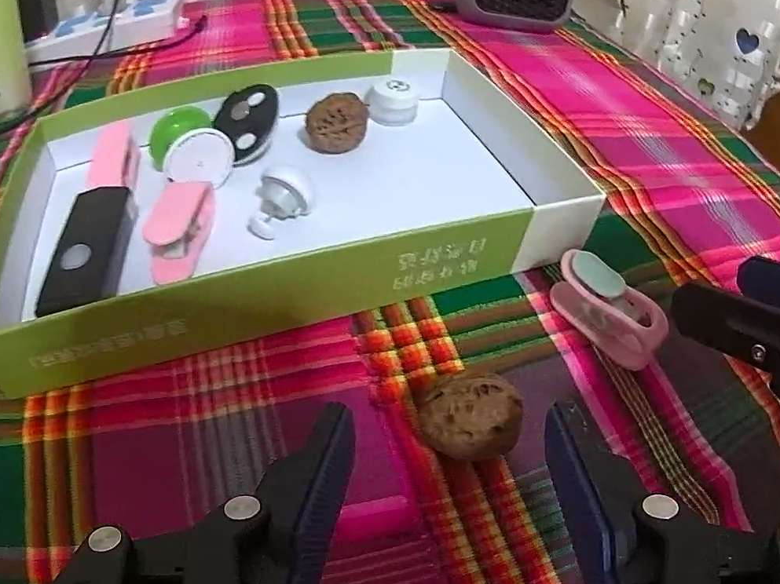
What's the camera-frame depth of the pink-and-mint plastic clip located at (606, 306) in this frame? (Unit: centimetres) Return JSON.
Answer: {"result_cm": 16.6}
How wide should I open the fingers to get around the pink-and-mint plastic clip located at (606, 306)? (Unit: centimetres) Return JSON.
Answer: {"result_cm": 2.5}
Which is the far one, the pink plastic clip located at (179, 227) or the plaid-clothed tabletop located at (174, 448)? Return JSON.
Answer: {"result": "pink plastic clip"}
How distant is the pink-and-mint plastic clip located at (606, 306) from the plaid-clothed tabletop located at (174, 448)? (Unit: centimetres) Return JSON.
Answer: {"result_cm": 15.1}
